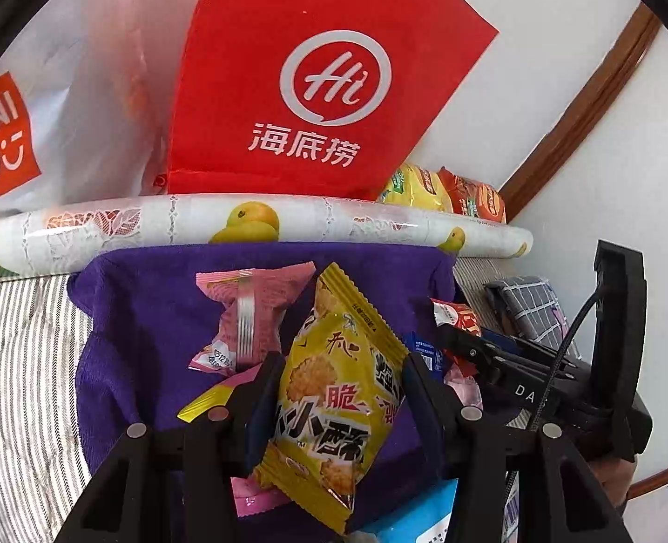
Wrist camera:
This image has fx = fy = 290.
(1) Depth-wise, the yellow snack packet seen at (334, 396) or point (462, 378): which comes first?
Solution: yellow snack packet seen at (334, 396)
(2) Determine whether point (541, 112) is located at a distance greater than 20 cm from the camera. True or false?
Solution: true
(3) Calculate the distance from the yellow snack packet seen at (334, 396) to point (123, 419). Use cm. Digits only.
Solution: 12.5
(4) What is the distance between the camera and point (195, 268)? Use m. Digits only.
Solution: 0.187
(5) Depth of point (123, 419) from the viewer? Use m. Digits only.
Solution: 0.108
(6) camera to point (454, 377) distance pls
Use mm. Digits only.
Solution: 217
